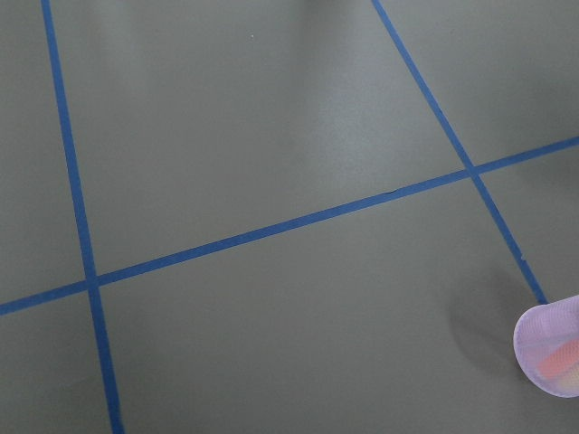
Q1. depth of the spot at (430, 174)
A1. approximately 45.2cm

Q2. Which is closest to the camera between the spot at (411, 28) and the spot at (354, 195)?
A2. the spot at (354, 195)

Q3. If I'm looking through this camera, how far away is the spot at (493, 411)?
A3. approximately 36.8cm

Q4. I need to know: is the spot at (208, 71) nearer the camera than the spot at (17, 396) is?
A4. no

